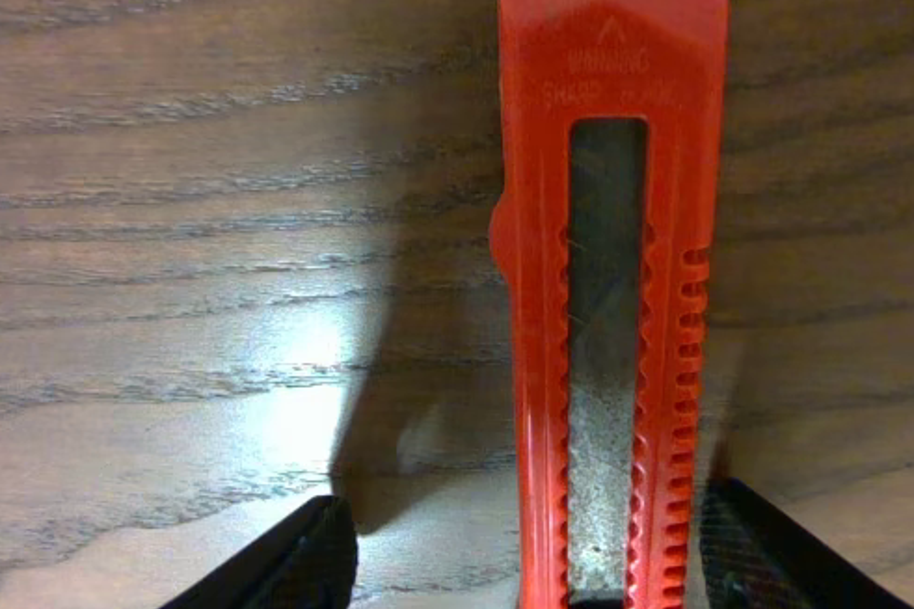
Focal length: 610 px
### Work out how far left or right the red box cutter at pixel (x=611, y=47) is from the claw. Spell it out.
Right one centimetre.

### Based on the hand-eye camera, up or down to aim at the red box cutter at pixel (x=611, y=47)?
Up.

